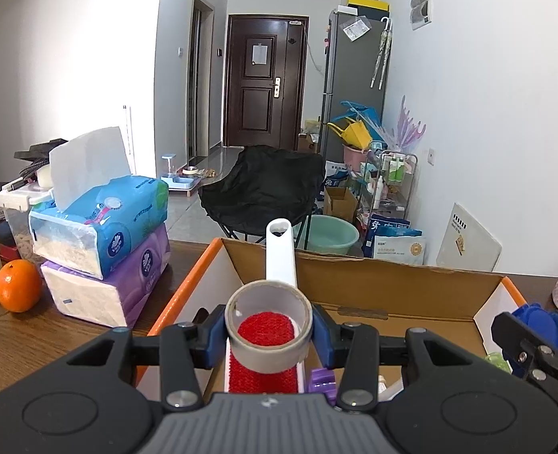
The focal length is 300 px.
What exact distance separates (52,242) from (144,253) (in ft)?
0.334

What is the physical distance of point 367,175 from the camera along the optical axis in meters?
2.020

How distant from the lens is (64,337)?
0.756 ft

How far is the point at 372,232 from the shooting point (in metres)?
1.736

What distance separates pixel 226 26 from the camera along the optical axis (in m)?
3.657

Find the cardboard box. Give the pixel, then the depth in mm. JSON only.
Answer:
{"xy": [392, 287], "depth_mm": 293}

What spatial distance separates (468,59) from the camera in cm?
103.7

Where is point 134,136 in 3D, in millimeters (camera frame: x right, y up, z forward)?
(-1248, 793, 2305)

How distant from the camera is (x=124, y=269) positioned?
25.2 cm

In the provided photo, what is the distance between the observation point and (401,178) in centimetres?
162.7

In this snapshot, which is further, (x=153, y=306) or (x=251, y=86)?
(x=251, y=86)

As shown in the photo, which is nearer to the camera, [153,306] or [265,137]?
[153,306]

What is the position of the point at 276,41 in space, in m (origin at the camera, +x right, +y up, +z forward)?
(-0.015, 2.689, 3.748)

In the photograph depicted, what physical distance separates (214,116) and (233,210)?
300.6 centimetres

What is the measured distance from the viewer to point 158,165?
2500mm

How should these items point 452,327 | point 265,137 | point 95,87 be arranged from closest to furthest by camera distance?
point 452,327, point 95,87, point 265,137

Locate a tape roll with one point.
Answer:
(268, 347)

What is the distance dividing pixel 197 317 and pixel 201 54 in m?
3.921

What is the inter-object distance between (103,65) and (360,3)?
242.1cm
